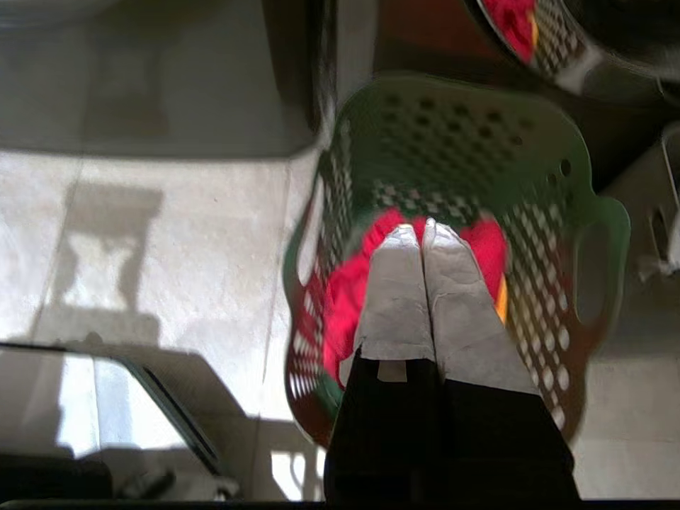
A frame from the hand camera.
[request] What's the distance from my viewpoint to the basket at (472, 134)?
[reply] Approximately 21in.
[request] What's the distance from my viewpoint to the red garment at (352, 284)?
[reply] Approximately 22in.
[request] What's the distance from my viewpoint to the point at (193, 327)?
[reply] Approximately 27in.
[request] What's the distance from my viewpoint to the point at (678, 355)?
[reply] Approximately 20in.
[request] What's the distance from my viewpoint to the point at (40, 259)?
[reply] Approximately 28in.
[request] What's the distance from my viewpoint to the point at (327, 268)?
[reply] Approximately 22in.
